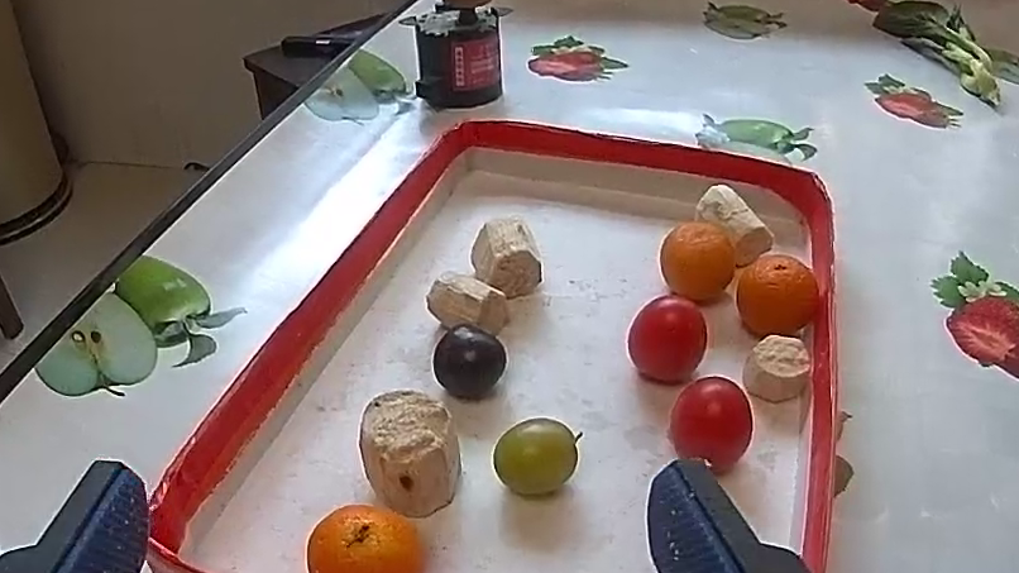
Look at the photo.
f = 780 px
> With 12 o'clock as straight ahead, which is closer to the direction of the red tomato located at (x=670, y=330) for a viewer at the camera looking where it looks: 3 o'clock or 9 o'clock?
3 o'clock
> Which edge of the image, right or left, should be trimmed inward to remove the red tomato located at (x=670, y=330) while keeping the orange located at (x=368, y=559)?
right
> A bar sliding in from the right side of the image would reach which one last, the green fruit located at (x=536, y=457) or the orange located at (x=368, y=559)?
the orange
